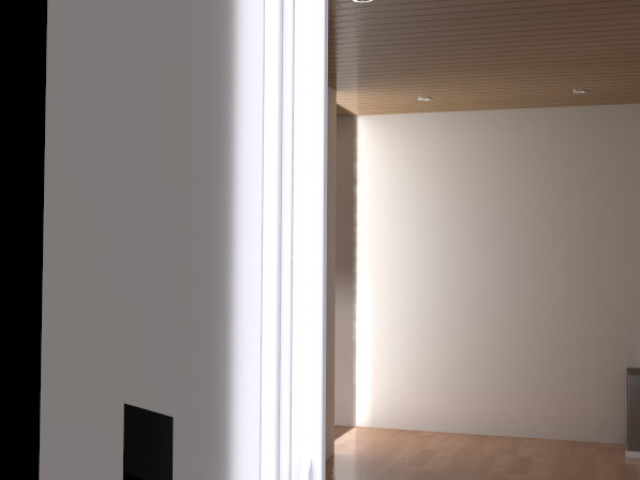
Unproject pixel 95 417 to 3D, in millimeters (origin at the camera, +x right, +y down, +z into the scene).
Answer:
(-436, 345, 1840)

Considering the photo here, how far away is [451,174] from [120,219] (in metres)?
6.43

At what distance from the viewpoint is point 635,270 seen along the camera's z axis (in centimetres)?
764

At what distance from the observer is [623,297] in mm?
7657

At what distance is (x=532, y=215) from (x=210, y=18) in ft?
21.0

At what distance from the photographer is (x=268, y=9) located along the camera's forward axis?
176 cm

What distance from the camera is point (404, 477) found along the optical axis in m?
6.34

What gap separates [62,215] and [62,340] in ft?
0.81

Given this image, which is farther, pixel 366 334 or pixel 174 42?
pixel 366 334

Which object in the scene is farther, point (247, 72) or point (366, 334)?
point (366, 334)

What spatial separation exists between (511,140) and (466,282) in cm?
123

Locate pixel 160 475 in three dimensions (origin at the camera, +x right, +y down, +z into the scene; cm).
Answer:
(-30, 45, 180)

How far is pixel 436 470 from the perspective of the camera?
6.56 m

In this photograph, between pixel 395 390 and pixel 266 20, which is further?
pixel 395 390

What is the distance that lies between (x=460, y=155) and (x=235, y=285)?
6.48 meters

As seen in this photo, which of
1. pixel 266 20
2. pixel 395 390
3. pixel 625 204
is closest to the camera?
pixel 266 20

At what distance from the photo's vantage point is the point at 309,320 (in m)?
1.75

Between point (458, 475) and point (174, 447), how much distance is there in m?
4.94

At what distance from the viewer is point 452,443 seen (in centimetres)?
757

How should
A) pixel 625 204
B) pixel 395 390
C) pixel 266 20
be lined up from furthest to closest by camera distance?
pixel 395 390
pixel 625 204
pixel 266 20

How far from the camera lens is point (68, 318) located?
1.86m

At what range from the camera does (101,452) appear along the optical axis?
183 centimetres

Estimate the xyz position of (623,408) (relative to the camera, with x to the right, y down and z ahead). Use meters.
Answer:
(2.40, 1.33, 7.64)
